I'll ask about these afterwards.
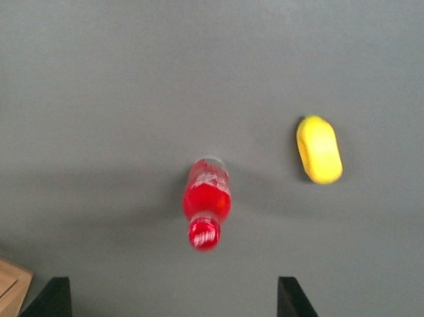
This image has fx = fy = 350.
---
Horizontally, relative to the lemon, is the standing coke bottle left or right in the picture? left
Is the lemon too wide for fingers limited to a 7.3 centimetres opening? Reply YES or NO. NO
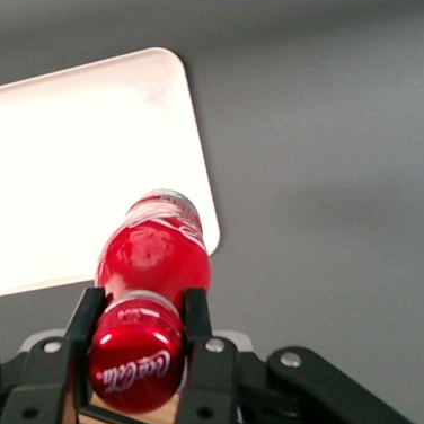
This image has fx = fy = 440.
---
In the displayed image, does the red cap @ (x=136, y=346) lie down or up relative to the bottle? down
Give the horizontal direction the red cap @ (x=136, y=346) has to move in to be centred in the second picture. right
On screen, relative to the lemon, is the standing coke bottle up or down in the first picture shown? down
